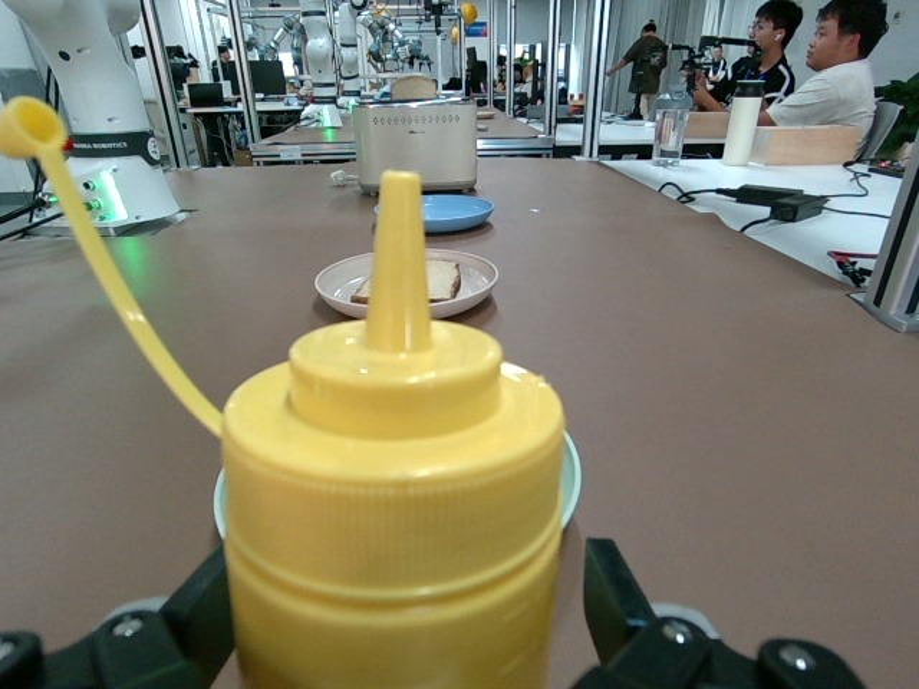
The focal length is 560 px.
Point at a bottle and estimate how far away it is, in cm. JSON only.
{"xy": [394, 455], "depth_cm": 9.5}
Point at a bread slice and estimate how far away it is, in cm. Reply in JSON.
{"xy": [445, 279], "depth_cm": 62.0}
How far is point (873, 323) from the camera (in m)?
0.54
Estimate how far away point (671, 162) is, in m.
1.48
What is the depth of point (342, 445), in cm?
9.8
